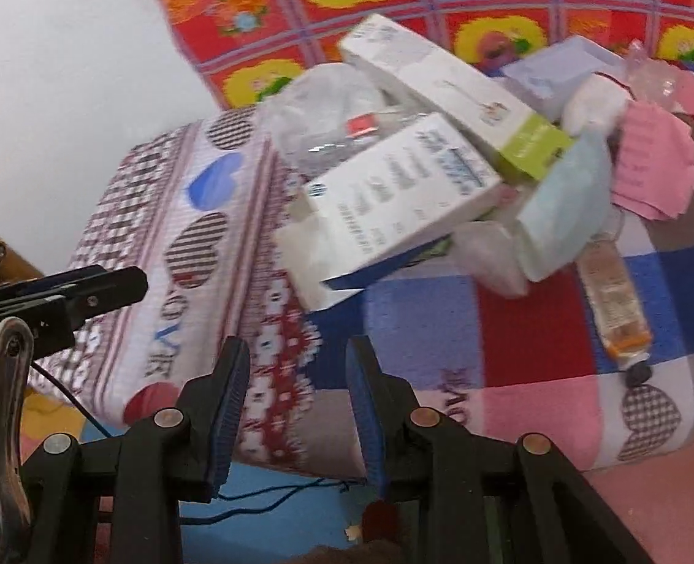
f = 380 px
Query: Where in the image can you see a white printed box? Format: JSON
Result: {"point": [392, 205]}
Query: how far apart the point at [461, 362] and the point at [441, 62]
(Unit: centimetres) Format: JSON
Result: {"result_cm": 22.1}
